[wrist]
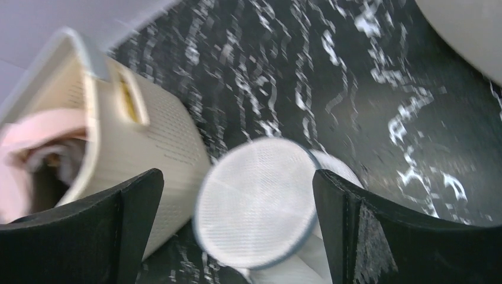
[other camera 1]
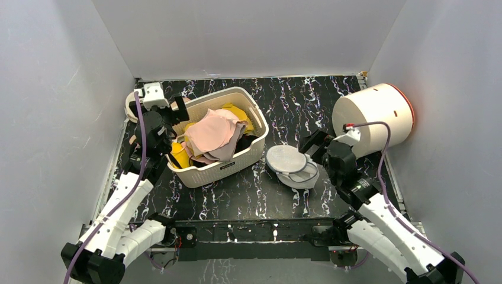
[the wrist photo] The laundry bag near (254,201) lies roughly 15.8 cm from the fingertips.
